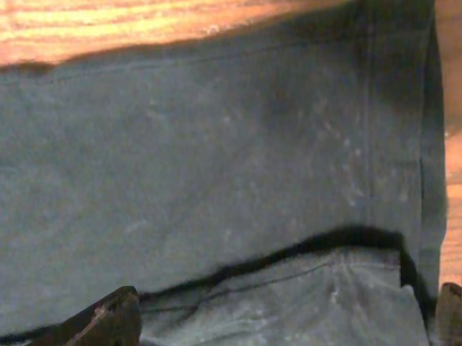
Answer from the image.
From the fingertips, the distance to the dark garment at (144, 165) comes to 0.106 m.
